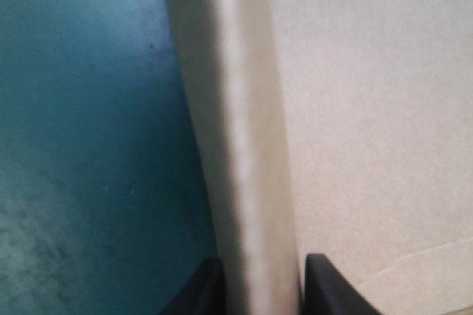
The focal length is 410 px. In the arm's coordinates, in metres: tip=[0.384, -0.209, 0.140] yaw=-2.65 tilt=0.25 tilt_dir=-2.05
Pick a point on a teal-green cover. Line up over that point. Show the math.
Teal-green cover: at (83, 166)
Where the gripper would land: (266, 286)
Error right in the picture ~ -0.058 m
Error up in the picture ~ 0.029 m
Picture right, in the arm's axes = (cos(yaw), sin(yaw)) = (cos(-2.65), sin(-2.65)) = (-0.882, -0.472)
Picture up, in the arm's axes = (-sin(yaw), cos(yaw)) = (0.472, -0.882)
Move = error right * picture right + error up * picture up = -0.058 * (-0.882, -0.472) + 0.029 * (0.472, -0.882) = (0.065, 0.002) m
Goal = tip + move = (0.384, -0.209) + (0.065, 0.002) = (0.449, -0.207) m
Length of the move = sqrt(0.065**2 + 0.002**2) = 0.065 m
Already lined up (within 0.02 m)? 0.065 >= 0.02, so no
